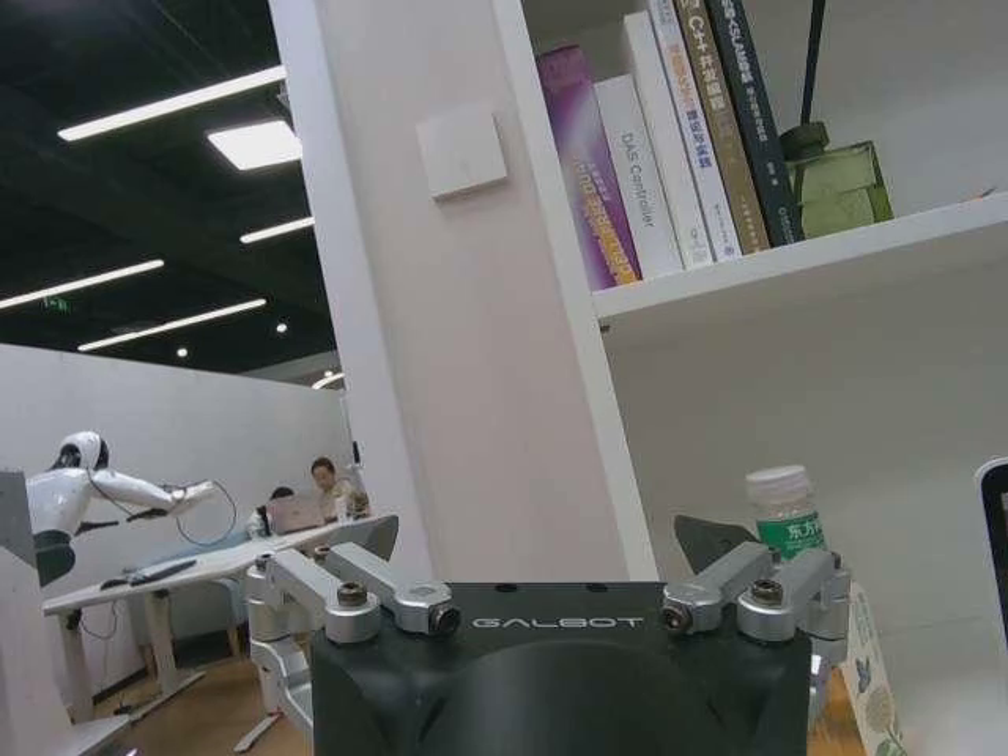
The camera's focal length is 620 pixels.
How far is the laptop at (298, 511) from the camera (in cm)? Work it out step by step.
Physical size ≈ 34.6 cm
Edge pixels: (270, 518), (320, 507)
Apparent size = √((320 - 270)² + (518 - 507)²) = 51 px
Distance from the camera = focal length × physical size / apparent size = 620 × 34.6 / 51 = 420.6 cm
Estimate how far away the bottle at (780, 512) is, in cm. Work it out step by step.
Physical size ≈ 3.8 cm
Edge pixels: (756, 520), (814, 503)
Apparent size = √((814 - 756)² + (520 - 503)²) = 60 px
Distance from the camera = focal length × physical size / apparent size = 620 × 3.8 / 60 = 39.3 cm
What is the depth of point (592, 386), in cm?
40.0
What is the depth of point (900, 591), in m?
0.59
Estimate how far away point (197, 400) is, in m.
5.03
